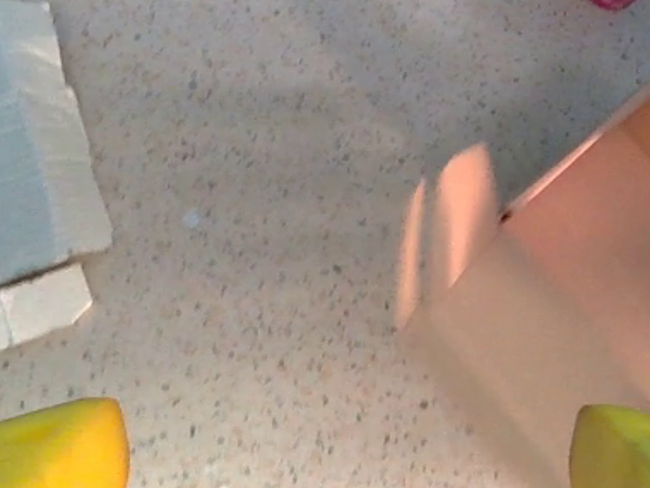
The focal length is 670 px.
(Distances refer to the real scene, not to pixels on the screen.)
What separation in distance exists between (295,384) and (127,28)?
0.648ft

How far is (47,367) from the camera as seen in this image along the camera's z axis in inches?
11.47

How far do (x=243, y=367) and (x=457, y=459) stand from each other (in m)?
0.106

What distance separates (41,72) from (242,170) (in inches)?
4.06

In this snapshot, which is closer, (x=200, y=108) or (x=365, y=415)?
(x=365, y=415)

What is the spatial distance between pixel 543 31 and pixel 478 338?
0.186 metres

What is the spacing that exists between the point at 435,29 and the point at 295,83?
0.089 m

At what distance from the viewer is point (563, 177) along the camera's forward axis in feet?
1.136

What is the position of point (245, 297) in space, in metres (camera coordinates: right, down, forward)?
(-0.037, 0.024, 0.312)

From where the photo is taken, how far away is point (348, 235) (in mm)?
328

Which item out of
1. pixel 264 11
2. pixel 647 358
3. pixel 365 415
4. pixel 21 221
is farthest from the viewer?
pixel 264 11

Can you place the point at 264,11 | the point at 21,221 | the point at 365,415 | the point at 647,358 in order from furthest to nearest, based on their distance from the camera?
the point at 264,11
the point at 647,358
the point at 365,415
the point at 21,221

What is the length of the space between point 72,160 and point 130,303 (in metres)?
0.072

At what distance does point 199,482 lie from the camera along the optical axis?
289 mm

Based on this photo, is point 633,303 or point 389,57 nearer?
point 633,303

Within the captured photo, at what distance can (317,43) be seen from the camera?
35.3 cm

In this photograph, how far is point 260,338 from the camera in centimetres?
30.9

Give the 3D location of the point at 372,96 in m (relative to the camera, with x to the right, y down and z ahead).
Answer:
(0.025, -0.078, 0.349)

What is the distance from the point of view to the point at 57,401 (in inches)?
11.36

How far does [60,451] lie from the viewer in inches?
3.05

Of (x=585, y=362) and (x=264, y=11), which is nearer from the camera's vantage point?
(x=585, y=362)

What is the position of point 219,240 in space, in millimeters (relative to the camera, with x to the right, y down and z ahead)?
(-50, -2, 317)

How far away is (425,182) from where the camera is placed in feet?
1.121
